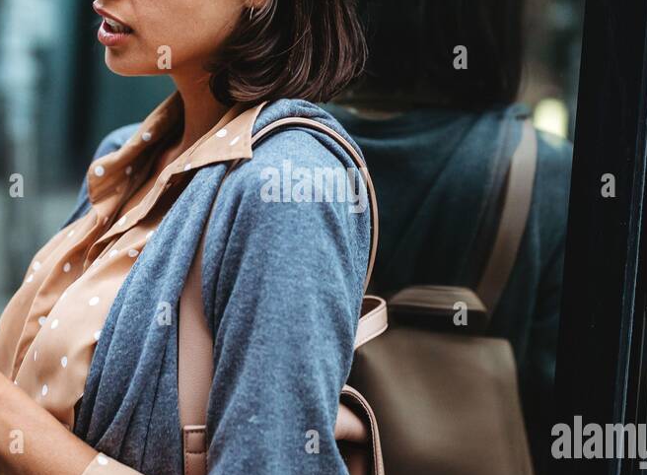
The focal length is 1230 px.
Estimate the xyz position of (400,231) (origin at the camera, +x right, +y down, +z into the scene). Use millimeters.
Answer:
(128, -11, 2032)

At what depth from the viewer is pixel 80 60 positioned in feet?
37.7

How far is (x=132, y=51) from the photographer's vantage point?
140 cm

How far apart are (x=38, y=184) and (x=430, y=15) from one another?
5.53m

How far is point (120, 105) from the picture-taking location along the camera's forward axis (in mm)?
10817

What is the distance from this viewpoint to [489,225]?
2.01m

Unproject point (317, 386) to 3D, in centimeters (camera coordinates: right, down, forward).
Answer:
(-1, 15, 124)

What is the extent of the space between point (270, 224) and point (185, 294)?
0.13m

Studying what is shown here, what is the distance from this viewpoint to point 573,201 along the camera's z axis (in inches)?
62.1

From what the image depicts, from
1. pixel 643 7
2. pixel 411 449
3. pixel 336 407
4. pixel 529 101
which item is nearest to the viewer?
pixel 336 407

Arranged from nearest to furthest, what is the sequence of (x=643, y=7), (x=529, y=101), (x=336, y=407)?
(x=336, y=407)
(x=643, y=7)
(x=529, y=101)

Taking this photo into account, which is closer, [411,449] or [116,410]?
[116,410]

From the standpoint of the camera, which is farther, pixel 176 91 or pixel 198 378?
pixel 176 91

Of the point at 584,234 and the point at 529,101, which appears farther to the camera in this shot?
the point at 529,101

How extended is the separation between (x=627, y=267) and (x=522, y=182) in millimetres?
468

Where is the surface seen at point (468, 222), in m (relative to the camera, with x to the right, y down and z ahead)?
(0.24, -0.03, 2.02)

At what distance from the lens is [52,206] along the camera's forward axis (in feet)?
32.4

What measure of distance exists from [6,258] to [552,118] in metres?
4.56

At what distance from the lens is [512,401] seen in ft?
6.37

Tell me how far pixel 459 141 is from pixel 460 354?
37 cm

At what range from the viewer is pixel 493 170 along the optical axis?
6.61 feet

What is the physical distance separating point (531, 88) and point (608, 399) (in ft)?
3.56

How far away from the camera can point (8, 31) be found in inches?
275
